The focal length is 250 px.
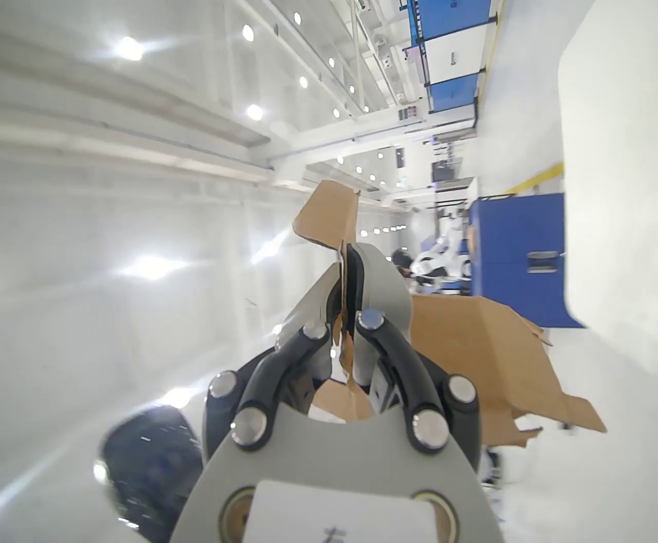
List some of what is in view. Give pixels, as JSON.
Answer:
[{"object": "carton", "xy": [477, 348]}]

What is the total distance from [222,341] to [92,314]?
1715 millimetres

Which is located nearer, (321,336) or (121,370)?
(321,336)

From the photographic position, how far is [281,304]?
484.9 cm

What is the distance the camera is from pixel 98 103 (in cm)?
234.4

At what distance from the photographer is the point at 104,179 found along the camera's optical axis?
264.7cm

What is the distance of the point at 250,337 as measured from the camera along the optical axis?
13.800 ft

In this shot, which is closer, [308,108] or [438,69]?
[438,69]

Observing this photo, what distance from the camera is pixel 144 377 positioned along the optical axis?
287.2 cm

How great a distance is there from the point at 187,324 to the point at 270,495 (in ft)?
13.417

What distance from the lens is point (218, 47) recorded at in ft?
10.003

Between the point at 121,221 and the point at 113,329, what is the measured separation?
4.251ft

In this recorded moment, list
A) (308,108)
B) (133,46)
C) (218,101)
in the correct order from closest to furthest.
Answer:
(133,46) < (218,101) < (308,108)

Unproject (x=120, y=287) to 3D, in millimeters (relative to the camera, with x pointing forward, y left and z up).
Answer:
(2770, 2657, -363)

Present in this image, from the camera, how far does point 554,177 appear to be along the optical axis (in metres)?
2.143

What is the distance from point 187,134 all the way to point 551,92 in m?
4.218

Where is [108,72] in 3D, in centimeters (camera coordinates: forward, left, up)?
(216.6, 231.9, 184.0)

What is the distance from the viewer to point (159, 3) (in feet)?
7.565
